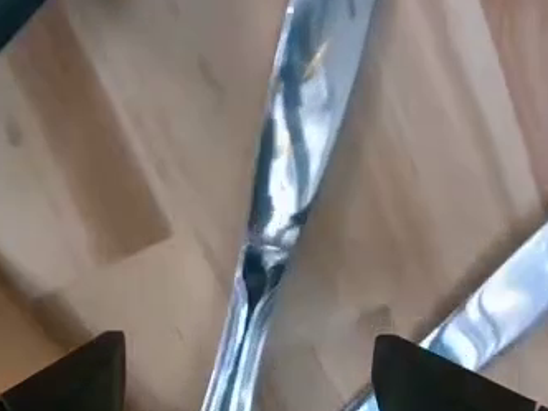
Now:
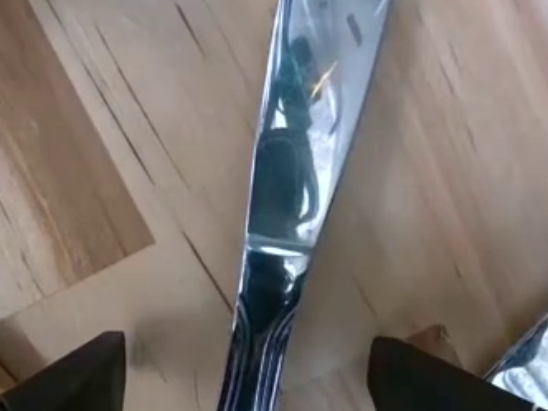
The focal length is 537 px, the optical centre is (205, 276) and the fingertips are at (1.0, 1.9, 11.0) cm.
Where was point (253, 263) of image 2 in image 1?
[248, 254]
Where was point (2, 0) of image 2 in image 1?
[63, 45]
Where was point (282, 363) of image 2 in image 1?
[264, 335]
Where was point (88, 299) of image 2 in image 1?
[117, 278]
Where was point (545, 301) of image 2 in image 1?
[463, 289]
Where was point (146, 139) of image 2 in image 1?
[167, 156]
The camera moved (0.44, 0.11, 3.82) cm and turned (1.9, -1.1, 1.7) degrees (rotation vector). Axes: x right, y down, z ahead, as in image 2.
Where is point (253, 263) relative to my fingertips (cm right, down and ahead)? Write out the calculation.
Same point in image 1: (248, 254)
Lens distortion: small
With the camera's turn undone = (248, 254) rotated by (-1.9, 1.1, -1.7) degrees = (258, 270)
Shift in y = 270 - 263 = 7 px, too small to triangulate
Estimated depth ≈ 11.1 cm
Right of the camera = (x - centre x) · depth / focal length = (253 - 205) · 11.1 / 537 = 1.0 cm
Down from the camera = (y - centre y) · depth / focal length = (263 - 276) · 11.1 / 537 = -0.3 cm
From the fingertips = (right, down, depth) - fingertips = (1.0, -0.3, 11.1) - (1.0, 1.9, 11.0) = (0.0, -2.2, 0.1) cm
Would closing now pinch that exact spot? no
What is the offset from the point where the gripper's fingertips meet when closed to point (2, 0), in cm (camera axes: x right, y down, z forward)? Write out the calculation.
Same point in image 1: (63, 45)
Lens distortion: small
With the camera's turn undone = (63, 45) rotated by (-1.9, 1.1, -1.7) degrees = (69, 71)
Shift in y = 71 - 0 = 71 px
Pixels from centre = 71 - 276 = -205 px
Depth = (focal length · move down - pixels from centre · move ahead) / shift = (537 · 0.11 - (-205) · 3.82) / 71 = (59.07 - (-783.1)) / 71 = 842.17 / 71 = 11.9 cm
Right of the camera = (x - centre x) · depth / focal length = (2 - 205) · 11.9 / 537 = -4.5 cm
Down from the camera = (y - centre y) · depth / focal length = (0 - 276) · 11.9 / 537 = -6.1 cm
From the fingertips = (right, down, depth) - fingertips = (-4.5, -6.1, 11.9) - (1.0, 1.9, 11.0) = (-5.5, -8.0, 0.9) cm
Would closing now pinch that exact spot? no
